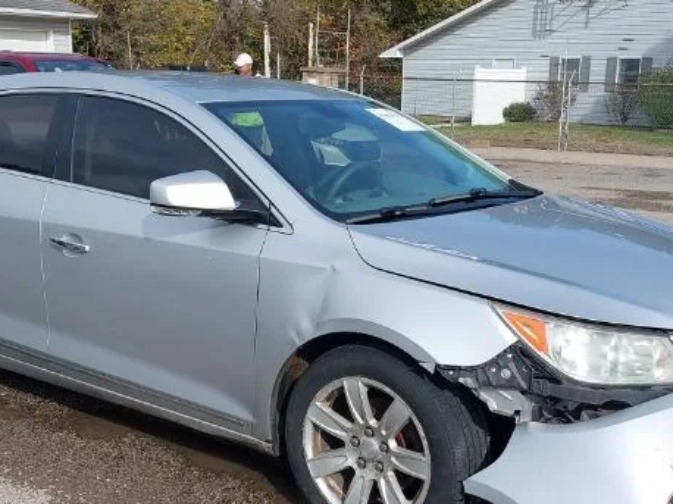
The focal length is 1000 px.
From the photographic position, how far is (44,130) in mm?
4670

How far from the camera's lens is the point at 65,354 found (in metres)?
4.49

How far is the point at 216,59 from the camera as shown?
39.6 metres

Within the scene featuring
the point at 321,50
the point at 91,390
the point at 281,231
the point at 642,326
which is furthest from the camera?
the point at 321,50

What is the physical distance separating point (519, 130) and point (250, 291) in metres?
26.9

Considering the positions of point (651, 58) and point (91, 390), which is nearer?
point (91, 390)

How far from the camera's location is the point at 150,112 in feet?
14.3

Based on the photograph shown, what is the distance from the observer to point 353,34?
154 feet

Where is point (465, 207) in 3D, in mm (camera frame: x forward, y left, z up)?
(4195, -541, 184)

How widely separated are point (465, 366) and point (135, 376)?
5.29 ft

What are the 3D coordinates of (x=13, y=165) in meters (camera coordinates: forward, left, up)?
(4.75, 1.52, 0.41)

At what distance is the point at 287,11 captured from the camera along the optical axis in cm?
4196

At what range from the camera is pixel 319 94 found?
489cm

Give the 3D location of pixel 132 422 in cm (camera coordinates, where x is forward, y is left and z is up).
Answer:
(493, 101, -84)

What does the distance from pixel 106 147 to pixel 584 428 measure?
2.46 meters

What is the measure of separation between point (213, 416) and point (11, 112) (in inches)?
76.1

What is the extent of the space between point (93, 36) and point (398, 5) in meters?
18.9

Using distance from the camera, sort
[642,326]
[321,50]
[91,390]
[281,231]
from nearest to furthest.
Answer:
[642,326] → [281,231] → [91,390] → [321,50]

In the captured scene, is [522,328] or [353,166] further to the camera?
[353,166]

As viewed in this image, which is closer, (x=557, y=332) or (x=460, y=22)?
(x=557, y=332)

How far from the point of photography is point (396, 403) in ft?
11.2

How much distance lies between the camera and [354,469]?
359cm

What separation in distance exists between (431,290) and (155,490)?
1.59m
